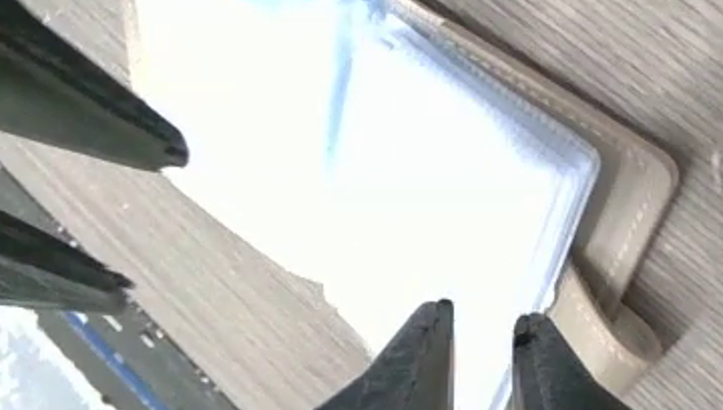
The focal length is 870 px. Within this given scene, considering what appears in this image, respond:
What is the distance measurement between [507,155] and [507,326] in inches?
1.70

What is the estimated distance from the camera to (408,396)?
0.101 metres

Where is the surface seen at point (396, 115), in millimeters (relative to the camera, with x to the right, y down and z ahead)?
(8, -19, 190)

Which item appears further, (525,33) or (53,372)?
(53,372)

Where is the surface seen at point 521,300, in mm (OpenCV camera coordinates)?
(35, 21, 185)

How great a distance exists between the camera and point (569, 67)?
16.7 centimetres

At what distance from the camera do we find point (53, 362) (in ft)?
1.653

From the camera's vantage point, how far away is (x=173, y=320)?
0.366m

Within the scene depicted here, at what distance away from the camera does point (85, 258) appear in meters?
0.182

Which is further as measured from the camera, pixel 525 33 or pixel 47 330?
pixel 47 330

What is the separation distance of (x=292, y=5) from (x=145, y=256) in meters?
0.181

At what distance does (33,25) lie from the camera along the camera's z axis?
7.32 inches

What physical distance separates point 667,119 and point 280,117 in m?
0.103

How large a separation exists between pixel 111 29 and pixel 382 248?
12.7 centimetres

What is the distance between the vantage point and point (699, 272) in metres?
0.166

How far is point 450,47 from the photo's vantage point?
0.179 metres

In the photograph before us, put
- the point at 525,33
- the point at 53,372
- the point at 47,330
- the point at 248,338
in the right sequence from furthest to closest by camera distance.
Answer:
the point at 53,372
the point at 47,330
the point at 248,338
the point at 525,33

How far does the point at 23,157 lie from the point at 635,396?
0.294m

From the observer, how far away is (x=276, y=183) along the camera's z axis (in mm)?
240

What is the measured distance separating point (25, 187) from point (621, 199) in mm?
314

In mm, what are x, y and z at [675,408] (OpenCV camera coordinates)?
(71, 46, 188)

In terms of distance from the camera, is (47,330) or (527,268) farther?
(47,330)

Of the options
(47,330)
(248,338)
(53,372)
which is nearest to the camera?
(248,338)
